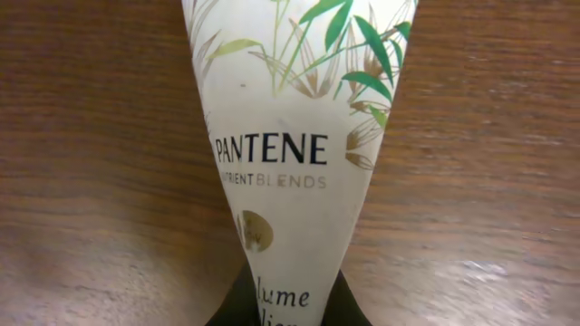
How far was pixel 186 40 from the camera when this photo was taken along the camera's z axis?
112 millimetres

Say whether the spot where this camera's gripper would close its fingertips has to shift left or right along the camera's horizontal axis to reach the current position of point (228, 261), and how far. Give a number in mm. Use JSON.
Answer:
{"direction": "left", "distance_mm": 24}

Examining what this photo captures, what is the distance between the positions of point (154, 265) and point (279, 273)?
8.4 centimetres

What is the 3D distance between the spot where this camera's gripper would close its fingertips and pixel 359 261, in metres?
0.04

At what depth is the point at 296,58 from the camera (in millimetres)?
70

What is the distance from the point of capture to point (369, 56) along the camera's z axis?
0.07 meters

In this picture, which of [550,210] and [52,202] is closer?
[550,210]

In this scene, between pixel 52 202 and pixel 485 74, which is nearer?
pixel 485 74

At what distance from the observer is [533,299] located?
11.0 cm

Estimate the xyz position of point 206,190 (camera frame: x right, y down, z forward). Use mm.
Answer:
(-33, 12, 120)

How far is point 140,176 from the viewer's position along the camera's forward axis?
4.83 inches

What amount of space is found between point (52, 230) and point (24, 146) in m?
0.04

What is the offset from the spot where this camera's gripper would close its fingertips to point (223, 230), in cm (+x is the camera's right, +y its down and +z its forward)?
(-2.6, -0.7, 2.7)

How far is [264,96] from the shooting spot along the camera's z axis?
0.07 meters

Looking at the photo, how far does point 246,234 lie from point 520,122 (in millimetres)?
101

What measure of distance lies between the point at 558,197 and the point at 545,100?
0.114 feet

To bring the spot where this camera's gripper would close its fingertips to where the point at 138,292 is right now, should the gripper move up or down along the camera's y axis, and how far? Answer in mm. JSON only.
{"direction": "down", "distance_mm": 24}

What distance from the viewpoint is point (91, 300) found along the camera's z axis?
0.14m

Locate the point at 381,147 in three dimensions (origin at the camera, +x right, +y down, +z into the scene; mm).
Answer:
(35, -5, 108)

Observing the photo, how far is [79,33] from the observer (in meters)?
0.12

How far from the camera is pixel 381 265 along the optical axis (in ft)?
0.38

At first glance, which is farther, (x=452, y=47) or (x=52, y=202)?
(x=52, y=202)

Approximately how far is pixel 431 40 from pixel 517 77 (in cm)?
3.1

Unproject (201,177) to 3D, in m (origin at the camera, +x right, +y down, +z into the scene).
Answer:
(-0.035, 0.006, 0.119)

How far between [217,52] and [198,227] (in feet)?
0.25
